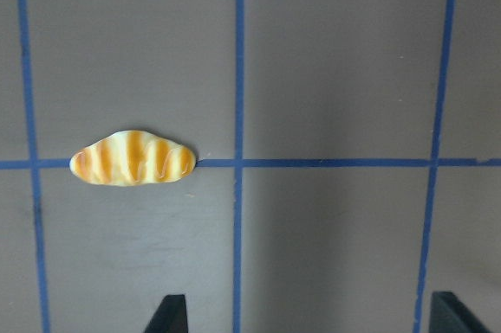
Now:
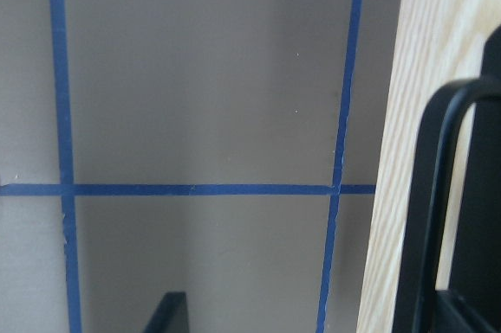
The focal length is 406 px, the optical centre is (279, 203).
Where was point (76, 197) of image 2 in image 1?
[244, 168]
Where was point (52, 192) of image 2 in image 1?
[229, 164]
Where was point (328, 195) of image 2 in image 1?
[427, 167]
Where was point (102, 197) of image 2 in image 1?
[260, 168]
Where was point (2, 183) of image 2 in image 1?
[200, 159]
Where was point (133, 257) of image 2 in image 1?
[278, 213]
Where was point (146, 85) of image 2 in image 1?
[291, 88]
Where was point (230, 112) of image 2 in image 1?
[349, 104]
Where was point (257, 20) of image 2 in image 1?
[369, 36]
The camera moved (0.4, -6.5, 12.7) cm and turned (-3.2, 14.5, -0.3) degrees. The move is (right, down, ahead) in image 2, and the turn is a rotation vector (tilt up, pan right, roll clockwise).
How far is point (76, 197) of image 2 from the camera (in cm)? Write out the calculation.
Match in image 1: (244, 168)
Lens distortion: small
Corrected for the turn = (244, 168) rotated by (3.2, -14.5, 0.3) degrees = (135, 142)
Parallax in x = 135 - 76 = 59 px
Pixels from centre = 135 - 279 = -144 px
Depth = (focal length * move right - pixels from centre * move ahead) / parallax = (406 * 0.4 - (-144) * 12.7) / 59 = (162.4 - (-1828.8)) / 59 = 1991.2 / 59 = 33.7 cm
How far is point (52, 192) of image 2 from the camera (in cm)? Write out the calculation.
Match in image 1: (229, 164)
Lens distortion: small
Corrected for the turn = (229, 164) rotated by (3.2, -14.5, 0.3) degrees = (118, 137)
Parallax in x = 118 - 52 = 66 px
Pixels from centre = 118 - 279 = -161 px
Depth = (focal length * move right - pixels from centre * move ahead) / parallax = (406 * 0.4 - (-161) * 12.7) / 66 = (162.4 - (-2044.7)) / 66 = 2207.1 / 66 = 33.4 cm
